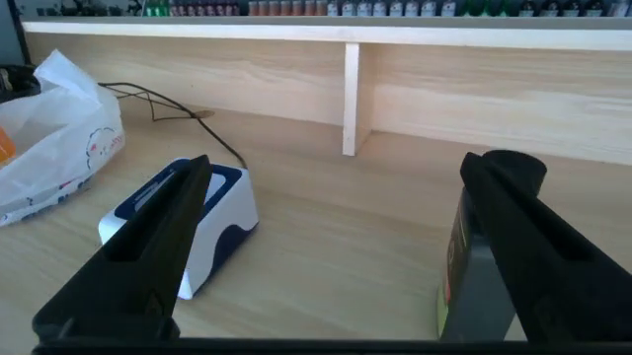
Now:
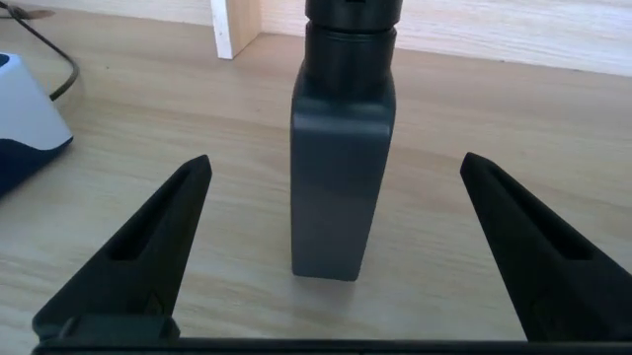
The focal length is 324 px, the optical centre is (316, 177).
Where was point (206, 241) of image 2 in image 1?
[369, 312]
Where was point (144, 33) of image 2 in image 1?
[282, 131]
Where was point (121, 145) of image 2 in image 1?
[290, 228]
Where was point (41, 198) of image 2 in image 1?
[248, 267]
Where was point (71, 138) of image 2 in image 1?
[258, 221]
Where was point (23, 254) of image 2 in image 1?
[249, 308]
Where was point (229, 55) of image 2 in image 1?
[352, 153]
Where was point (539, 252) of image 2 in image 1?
on the gripper
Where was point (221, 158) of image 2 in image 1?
[365, 245]
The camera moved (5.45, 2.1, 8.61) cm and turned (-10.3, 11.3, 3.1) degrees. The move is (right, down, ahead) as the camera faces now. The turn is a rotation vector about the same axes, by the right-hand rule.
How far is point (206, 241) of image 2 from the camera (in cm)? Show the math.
Match in image 1: (369, 312)
Lens distortion: small
With the camera's turn undone = (369, 312) rotated by (10.3, -11.3, -3.1) degrees = (309, 245)
Shift in x = 309 - 206 = 103 px
Pixels from centre = 309 - 316 = -7 px
Depth = (focal length × move right - pixels from centre × move ahead) / shift = (324 × 5.45 - (-7) × 8.61) / 103 = (1765.8 - (-60.27)) / 103 = 1826.07 / 103 = 17.7 cm
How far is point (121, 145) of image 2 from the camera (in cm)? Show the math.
Match in image 1: (290, 228)
Lens distortion: small
With the camera's turn undone = (290, 228) rotated by (10.3, -11.3, -3.1) degrees = (226, 173)
Shift in x = 226 - 121 = 105 px
Pixels from centre = 226 - 316 = -90 px
Depth = (focal length × move right - pixels from centre × move ahead) / shift = (324 × 5.45 - (-90) × 8.61) / 105 = (1765.8 - (-774.9)) / 105 = 2540.7 / 105 = 24.2 cm
